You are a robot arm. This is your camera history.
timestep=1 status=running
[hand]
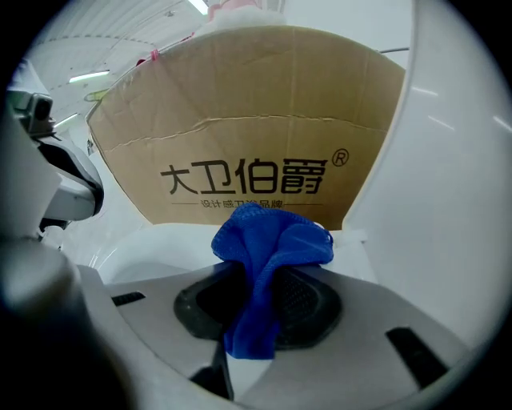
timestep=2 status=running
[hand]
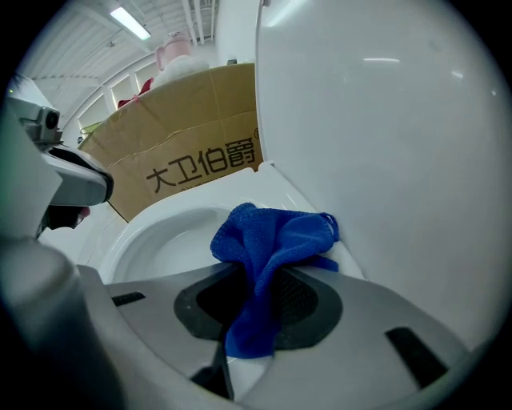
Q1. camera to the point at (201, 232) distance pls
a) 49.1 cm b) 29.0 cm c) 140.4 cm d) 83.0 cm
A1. b

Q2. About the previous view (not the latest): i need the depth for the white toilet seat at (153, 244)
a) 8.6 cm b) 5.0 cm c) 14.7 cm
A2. c

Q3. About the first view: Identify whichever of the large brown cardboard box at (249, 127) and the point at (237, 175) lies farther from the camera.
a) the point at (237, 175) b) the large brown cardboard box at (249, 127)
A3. a

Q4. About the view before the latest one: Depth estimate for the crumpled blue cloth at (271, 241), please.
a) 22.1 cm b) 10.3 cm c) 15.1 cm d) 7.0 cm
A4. b

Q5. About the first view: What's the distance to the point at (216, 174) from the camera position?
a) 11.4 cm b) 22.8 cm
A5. b

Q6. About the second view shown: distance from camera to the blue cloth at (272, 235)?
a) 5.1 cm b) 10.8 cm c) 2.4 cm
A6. b

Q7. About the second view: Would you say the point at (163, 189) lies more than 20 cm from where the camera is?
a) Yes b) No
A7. a

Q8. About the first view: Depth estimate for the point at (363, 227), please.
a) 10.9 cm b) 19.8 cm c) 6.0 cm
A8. a

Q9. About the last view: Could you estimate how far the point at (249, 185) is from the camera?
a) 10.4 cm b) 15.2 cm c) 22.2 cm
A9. c

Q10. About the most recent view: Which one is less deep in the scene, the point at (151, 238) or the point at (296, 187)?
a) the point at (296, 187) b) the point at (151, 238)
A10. a

